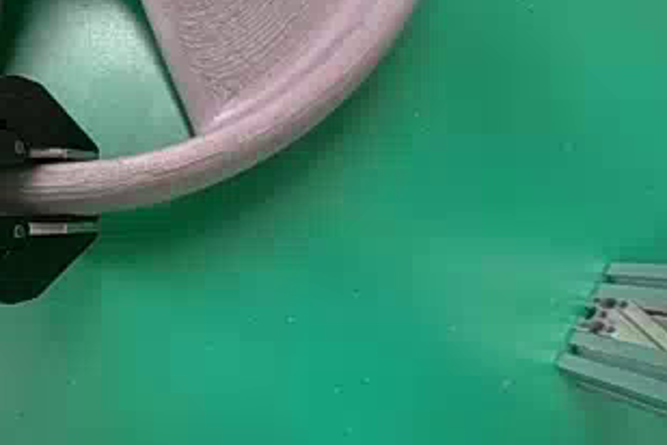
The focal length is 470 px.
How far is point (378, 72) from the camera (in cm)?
21.9
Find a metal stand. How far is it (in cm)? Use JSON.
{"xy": [627, 359], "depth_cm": 19.1}
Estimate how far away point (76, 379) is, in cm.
17.4
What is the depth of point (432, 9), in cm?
23.0
